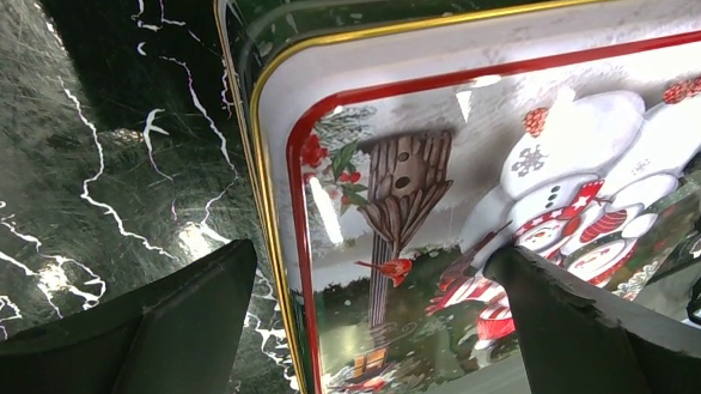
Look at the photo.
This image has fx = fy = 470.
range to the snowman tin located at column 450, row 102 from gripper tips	6.8cm
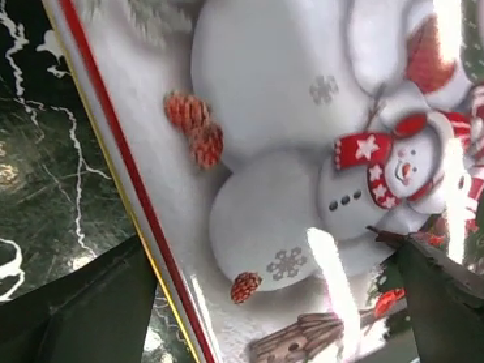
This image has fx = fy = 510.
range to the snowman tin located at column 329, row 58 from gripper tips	6.2cm
